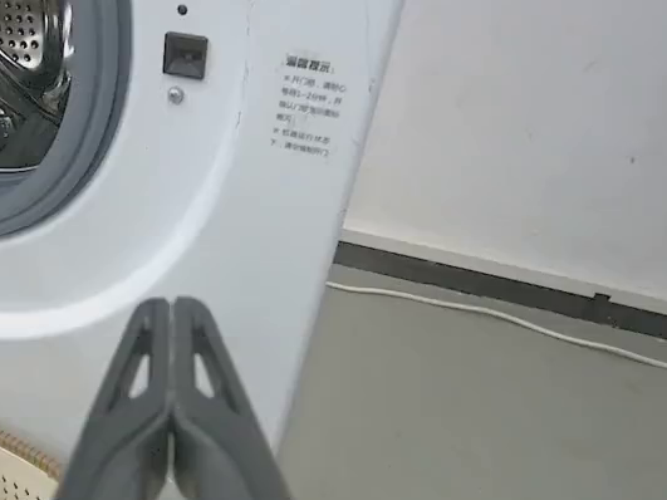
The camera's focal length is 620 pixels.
Prompt: How far is the black baseboard @ [598, 308] from where the picture was taken?
Response: 99.5 centimeters

Prompt: How far is the point at [535, 140] from where the picture was taken?
Response: 88.0 centimeters

Prompt: How far is the point at [603, 239] from where the picture was taken?
Response: 94.7 centimeters

Prompt: How far is the point at [83, 197] from where the picture was taken?
Response: 37.5 centimeters

Prompt: How far is the point at [450, 423] from where the picture was taken?
Response: 81.3 centimeters

